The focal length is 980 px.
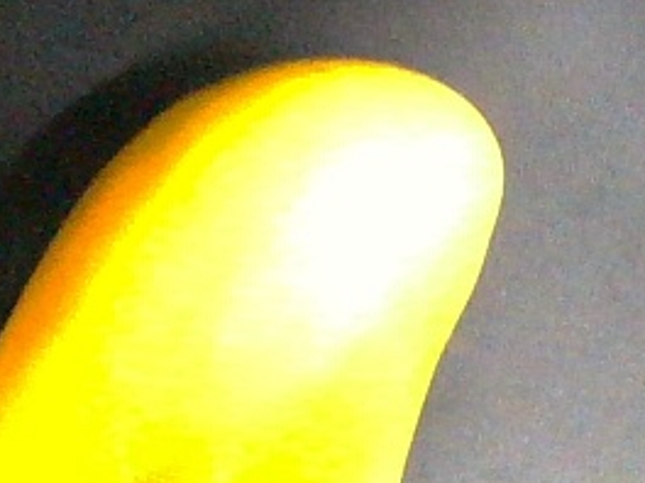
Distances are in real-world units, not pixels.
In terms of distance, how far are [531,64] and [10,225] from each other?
0.101 metres

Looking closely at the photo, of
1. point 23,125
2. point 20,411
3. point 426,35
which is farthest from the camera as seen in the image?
point 426,35

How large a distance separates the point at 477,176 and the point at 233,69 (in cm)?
5.4

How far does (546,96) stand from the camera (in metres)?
0.190

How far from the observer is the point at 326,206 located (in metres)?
0.130

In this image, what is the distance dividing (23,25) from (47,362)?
7.1cm

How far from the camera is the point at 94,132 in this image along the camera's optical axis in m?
0.168

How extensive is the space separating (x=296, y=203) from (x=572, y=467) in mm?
86

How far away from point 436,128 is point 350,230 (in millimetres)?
22

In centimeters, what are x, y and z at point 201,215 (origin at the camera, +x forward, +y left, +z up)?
(12.7, 1.6, 0.3)

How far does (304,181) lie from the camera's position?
13.0 cm

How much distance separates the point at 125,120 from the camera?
17.0 centimetres

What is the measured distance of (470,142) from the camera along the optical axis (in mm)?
145

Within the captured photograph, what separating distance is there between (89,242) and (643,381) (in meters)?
0.109

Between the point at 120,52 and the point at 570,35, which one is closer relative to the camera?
the point at 120,52

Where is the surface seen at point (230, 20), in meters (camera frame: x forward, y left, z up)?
(0.176, 0.017, 0.040)

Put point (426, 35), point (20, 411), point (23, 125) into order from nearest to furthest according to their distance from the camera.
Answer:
point (20, 411) → point (23, 125) → point (426, 35)

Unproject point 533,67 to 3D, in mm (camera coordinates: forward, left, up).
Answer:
(190, -39, 33)

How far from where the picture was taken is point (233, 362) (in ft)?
0.403

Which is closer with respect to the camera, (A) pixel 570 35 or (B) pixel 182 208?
(B) pixel 182 208

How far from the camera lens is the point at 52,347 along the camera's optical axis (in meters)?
0.124

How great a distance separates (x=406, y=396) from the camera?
0.450 ft
